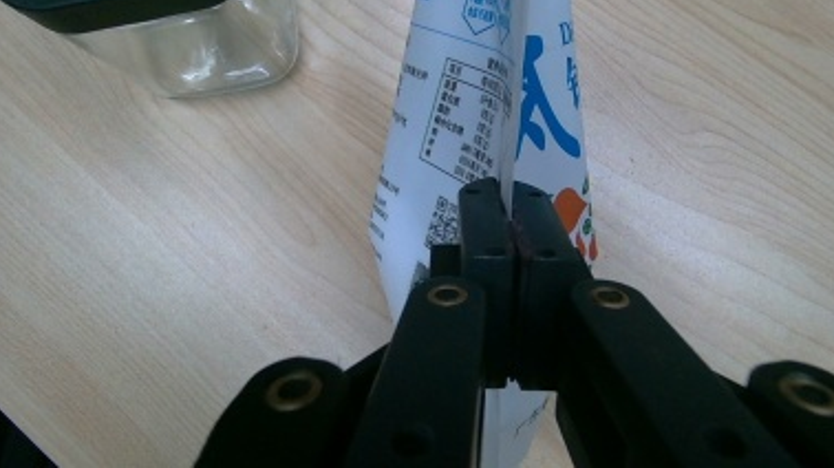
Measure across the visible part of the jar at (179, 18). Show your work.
Real size: about 9.9 cm
Edges: (31, 18), (294, 18)
Size in the image = 294 - 31 = 263 px
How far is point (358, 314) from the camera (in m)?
0.206
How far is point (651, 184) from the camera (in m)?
0.219
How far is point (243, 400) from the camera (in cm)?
5.6
